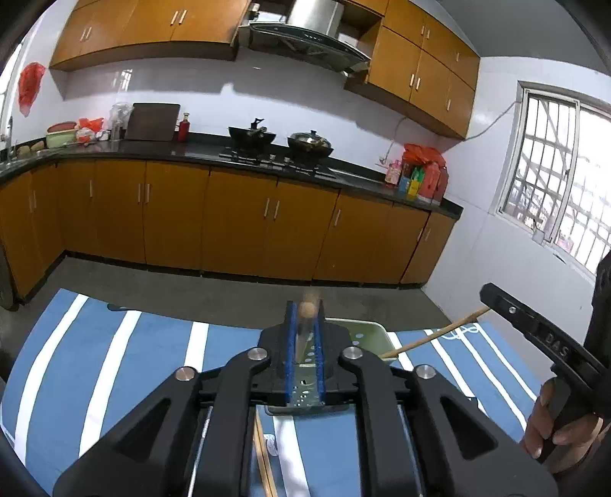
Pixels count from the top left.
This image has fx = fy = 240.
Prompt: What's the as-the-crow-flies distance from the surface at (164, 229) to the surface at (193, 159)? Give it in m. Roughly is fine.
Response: Just about 0.4 metres.

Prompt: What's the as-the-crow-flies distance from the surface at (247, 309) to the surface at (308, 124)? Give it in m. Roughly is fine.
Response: Just about 1.4 metres.

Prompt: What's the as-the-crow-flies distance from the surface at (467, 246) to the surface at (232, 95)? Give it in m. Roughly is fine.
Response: Just about 2.2 metres.

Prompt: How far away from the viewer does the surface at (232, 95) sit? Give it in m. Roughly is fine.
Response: Roughly 1.4 metres from the viewpoint.

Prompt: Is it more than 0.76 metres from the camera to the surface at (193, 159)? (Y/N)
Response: Y

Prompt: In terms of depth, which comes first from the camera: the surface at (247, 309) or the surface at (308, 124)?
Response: I'd say the surface at (247, 309).

